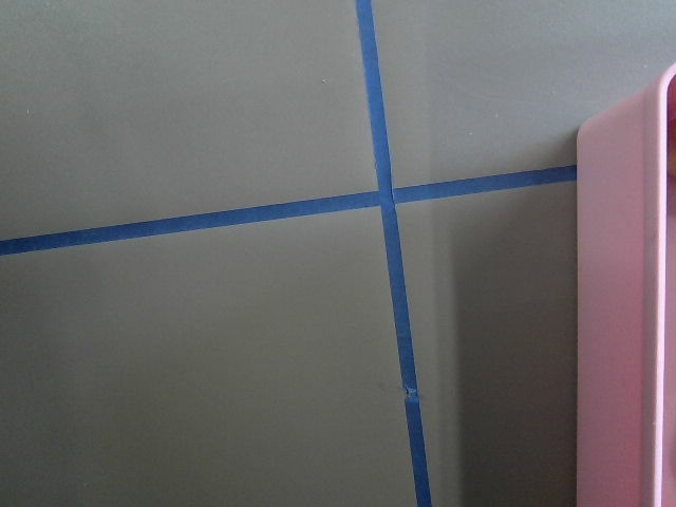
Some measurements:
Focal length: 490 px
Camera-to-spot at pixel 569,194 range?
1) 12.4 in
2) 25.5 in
1)
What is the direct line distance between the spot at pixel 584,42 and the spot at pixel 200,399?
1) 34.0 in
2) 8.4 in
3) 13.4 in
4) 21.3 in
3)
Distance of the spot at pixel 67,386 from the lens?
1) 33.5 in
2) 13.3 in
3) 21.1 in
2)
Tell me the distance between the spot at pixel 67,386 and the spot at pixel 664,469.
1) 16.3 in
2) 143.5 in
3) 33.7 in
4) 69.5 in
1)
